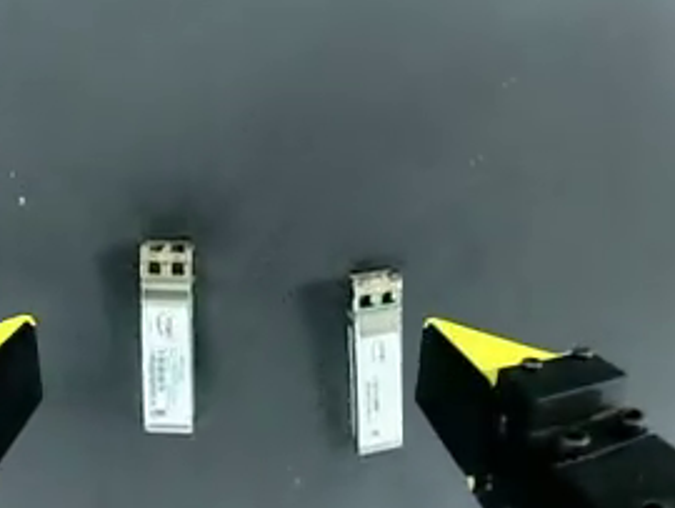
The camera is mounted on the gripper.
1. How far away does the spot at pixel [81, 459] sit from the point where this was shot?
0.146 meters
2. Tell me how far into the scene the spot at pixel [341, 128] sits, measured from the camera.
0.154 meters
3. Could you check which is nearer to the camera, the spot at pixel [461, 238] or the spot at pixel [66, 181]?
the spot at pixel [66, 181]
4. Find the distance between the spot at pixel [498, 28] and the camera.
0.164 meters
